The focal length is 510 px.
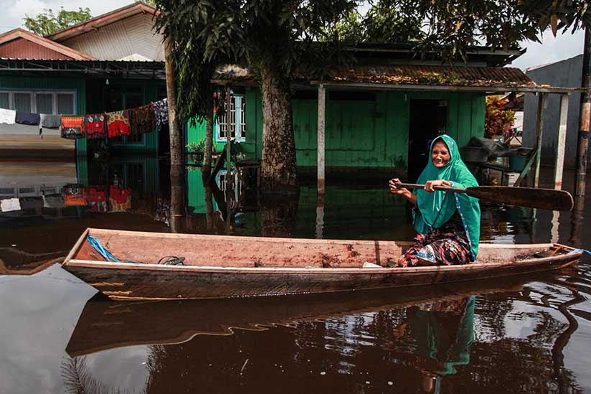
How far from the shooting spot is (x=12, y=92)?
19188 mm

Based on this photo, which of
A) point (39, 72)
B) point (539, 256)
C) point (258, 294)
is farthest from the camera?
point (39, 72)

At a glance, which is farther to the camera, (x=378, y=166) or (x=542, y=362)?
(x=378, y=166)

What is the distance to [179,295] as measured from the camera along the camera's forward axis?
474cm

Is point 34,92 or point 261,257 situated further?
point 34,92

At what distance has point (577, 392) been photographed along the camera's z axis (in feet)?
10.9

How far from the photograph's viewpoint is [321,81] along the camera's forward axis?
1087 centimetres

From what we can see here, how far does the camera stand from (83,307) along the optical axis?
470 cm

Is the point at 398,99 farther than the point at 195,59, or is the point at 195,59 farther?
the point at 398,99

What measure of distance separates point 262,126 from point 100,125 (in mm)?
6405

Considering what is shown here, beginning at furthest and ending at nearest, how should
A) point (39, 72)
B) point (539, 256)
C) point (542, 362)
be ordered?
point (39, 72) → point (539, 256) → point (542, 362)

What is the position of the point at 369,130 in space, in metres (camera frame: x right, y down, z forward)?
(2.15, -1.95, 14.86)

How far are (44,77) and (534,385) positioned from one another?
20.1m

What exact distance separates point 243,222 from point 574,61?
50.1ft

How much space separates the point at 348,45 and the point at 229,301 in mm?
8943

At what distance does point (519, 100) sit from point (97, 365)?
22.5 meters

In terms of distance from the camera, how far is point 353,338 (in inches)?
163

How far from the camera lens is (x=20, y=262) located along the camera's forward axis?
19.8 ft

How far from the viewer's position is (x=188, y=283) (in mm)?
4622

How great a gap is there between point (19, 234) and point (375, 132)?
33.2 ft

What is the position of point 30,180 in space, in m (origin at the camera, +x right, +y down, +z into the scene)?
(-7.09, -0.44, 13.50)

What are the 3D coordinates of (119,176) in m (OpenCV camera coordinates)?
(-5.15, -0.59, 14.78)

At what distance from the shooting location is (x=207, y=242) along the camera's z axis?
18.1ft
